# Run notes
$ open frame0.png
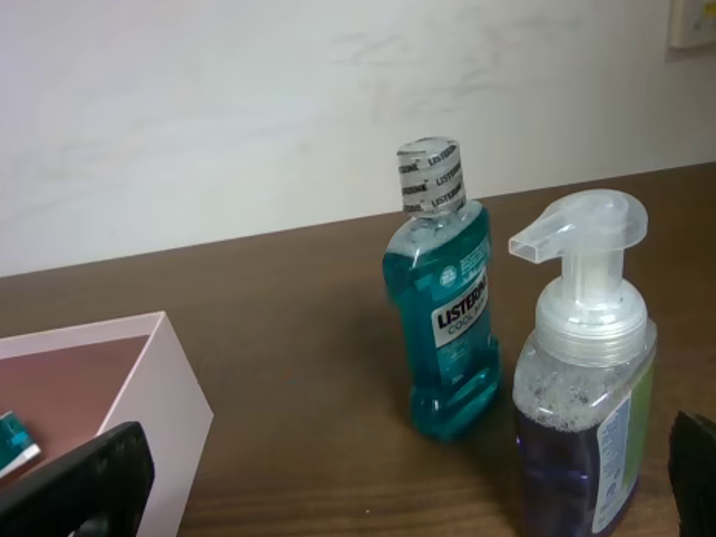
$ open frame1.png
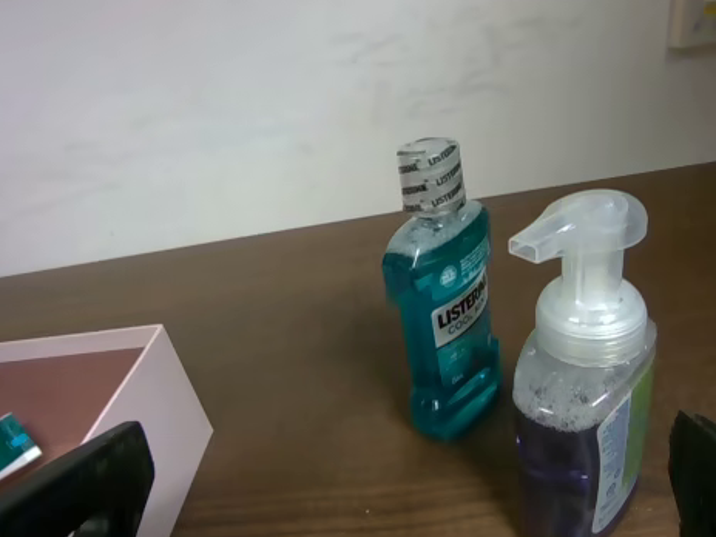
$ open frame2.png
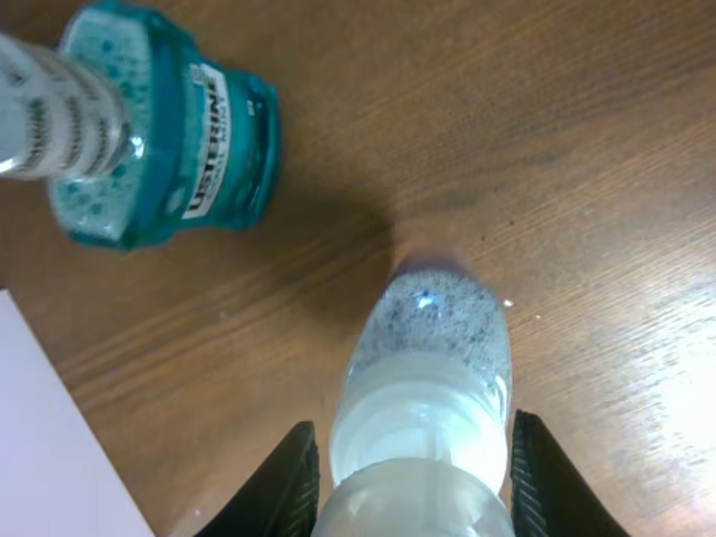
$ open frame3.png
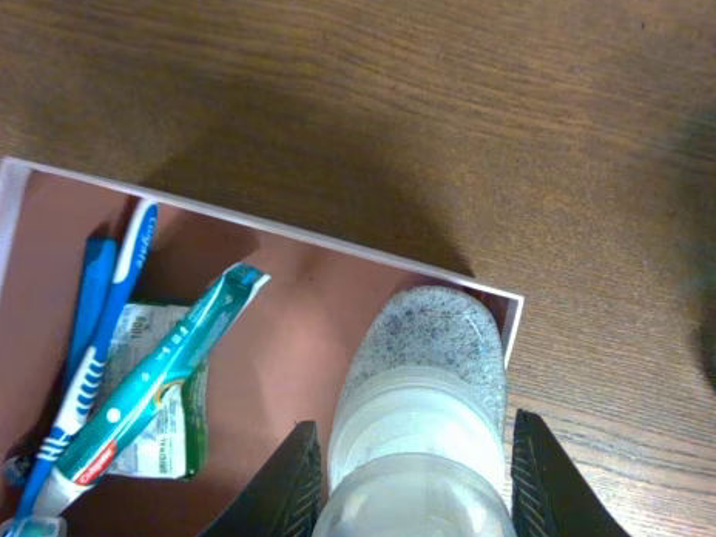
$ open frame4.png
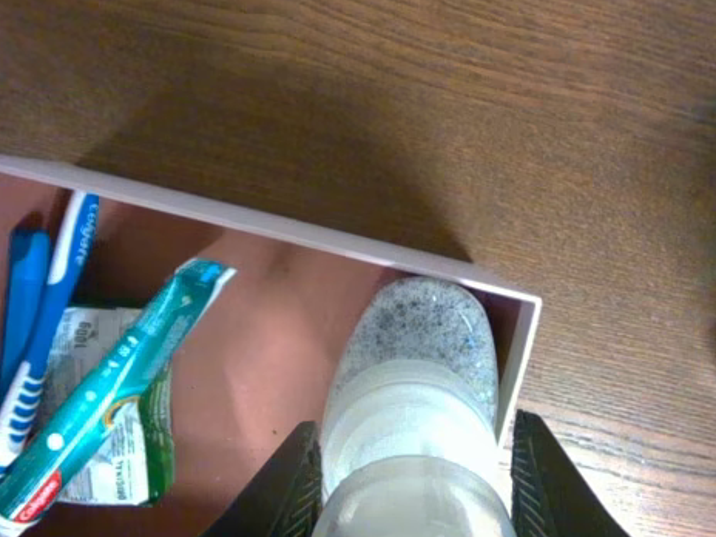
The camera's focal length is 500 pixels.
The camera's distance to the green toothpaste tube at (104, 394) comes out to 19.2 cm.
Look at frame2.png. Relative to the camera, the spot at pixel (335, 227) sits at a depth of 28.4 cm.
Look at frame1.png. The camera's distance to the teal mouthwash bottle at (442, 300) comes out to 25.9 cm.
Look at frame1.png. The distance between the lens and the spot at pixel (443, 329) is 26.9 cm.
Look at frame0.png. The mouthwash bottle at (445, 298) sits 25.9 cm from the camera.
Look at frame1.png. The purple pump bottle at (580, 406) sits 18.3 cm from the camera.
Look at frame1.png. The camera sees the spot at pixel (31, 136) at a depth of 59.4 cm.
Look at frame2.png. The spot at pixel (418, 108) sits 26.8 cm from the camera.
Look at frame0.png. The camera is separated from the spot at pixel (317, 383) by 37.9 cm.
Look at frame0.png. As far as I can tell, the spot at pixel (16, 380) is 34.3 cm from the camera.
